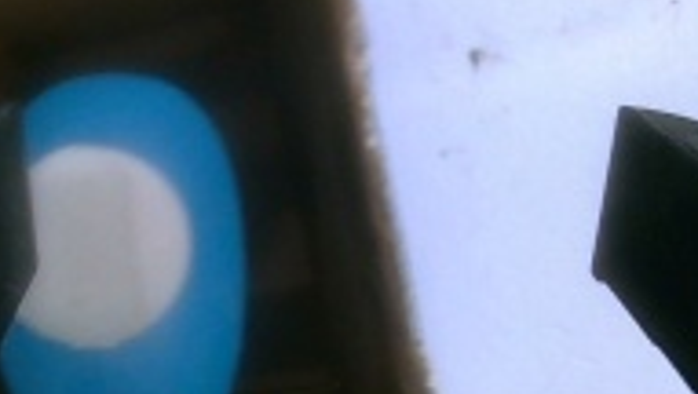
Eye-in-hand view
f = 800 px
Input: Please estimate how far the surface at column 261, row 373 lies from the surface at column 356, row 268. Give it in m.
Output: My estimate is 0.13 meters.
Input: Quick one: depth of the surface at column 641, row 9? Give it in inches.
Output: Looks like 14 inches.
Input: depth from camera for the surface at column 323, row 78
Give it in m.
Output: It's 0.20 meters away.
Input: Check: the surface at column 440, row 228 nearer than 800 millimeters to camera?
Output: yes
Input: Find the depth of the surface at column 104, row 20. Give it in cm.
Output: Roughly 25 centimeters from the viewpoint.
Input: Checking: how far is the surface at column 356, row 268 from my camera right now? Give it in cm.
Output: Close to 21 centimeters.
